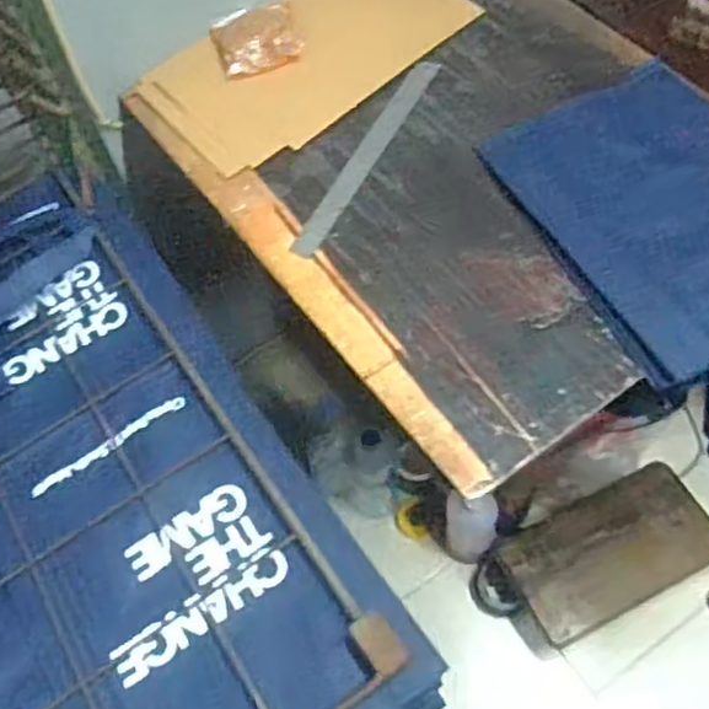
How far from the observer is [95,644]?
0.593m

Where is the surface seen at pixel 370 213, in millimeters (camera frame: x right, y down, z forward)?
(17, -160, 885)

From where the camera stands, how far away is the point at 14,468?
66.8 cm

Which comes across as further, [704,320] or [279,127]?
[279,127]

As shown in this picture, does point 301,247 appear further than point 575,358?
Yes

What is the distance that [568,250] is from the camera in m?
0.836

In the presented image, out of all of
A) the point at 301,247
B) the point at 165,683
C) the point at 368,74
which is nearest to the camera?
the point at 165,683

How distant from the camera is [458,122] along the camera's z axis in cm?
93.8

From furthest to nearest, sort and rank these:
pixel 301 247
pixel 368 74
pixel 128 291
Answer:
pixel 368 74 → pixel 301 247 → pixel 128 291

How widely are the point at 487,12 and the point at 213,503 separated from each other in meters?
0.740

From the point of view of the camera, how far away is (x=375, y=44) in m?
0.993

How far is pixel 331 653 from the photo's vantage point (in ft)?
1.928

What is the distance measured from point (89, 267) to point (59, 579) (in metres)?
0.314

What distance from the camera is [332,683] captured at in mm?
575

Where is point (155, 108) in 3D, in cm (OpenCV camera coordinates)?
(-25.8, -31.9, 98.5)

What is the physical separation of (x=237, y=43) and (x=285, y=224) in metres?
0.281

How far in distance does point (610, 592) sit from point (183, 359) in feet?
3.368

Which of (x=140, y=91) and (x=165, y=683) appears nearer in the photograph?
(x=165, y=683)

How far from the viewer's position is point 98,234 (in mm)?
778

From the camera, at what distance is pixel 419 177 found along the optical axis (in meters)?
0.910

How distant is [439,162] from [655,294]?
28.1cm

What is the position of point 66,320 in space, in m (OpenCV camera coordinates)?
(-0.284, -0.034, 0.750)

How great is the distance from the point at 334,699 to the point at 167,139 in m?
0.687
